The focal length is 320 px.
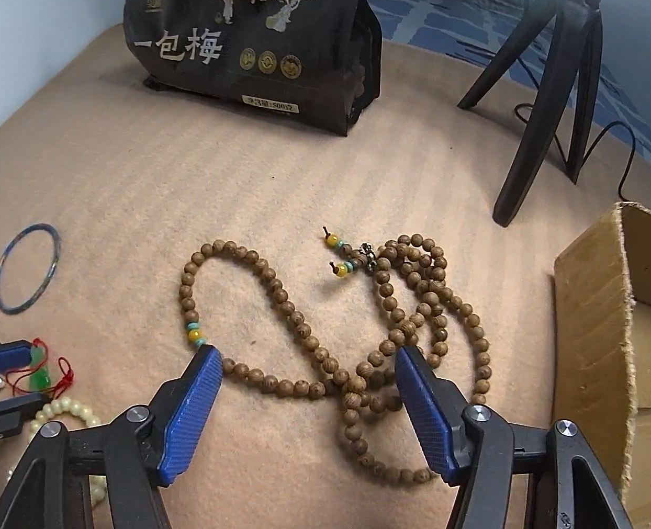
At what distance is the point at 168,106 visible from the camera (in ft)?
0.755

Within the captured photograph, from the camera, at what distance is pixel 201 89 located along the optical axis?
22.2 centimetres

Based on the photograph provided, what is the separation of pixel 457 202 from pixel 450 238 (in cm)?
3.0

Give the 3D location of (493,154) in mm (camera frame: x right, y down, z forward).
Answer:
(130, -84, 213)

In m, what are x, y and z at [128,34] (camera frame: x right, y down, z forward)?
(-0.182, -0.219, 0.203)

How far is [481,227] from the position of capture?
175 millimetres

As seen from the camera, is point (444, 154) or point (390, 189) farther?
point (444, 154)

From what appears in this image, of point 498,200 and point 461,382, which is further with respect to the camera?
point 498,200

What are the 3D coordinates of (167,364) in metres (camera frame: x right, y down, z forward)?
(-0.070, 0.045, 0.127)

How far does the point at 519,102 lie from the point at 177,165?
1.082 feet

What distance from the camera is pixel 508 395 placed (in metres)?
0.124

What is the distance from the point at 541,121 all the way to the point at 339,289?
0.154 metres

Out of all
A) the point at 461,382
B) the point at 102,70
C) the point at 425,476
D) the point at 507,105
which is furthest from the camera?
the point at 102,70

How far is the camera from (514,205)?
0.576 ft

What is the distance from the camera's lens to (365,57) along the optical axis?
180 mm

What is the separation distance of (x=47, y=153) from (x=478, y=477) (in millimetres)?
363

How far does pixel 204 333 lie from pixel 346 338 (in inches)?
2.49

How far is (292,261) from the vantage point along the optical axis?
0.157m

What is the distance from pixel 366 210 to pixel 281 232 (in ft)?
0.157

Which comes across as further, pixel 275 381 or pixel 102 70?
pixel 102 70

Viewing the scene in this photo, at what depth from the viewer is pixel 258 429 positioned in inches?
4.58

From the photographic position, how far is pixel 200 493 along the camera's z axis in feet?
0.327

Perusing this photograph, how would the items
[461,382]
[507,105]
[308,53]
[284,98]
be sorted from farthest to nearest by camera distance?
[507,105] > [284,98] > [308,53] > [461,382]
